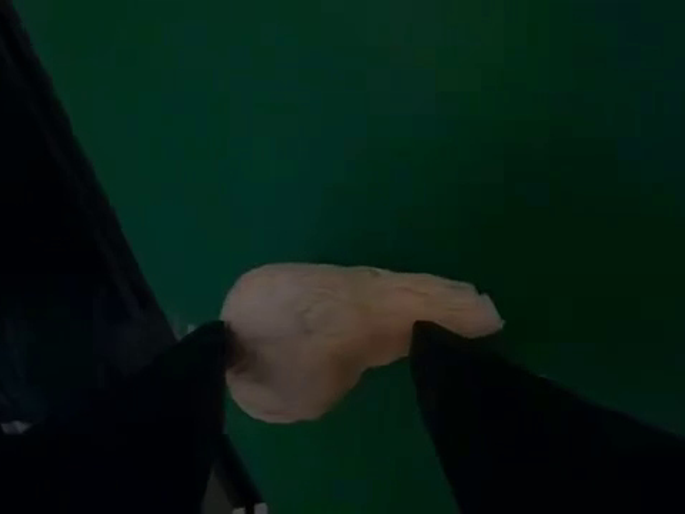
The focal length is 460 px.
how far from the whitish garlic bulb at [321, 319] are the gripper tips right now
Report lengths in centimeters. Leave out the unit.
0.5
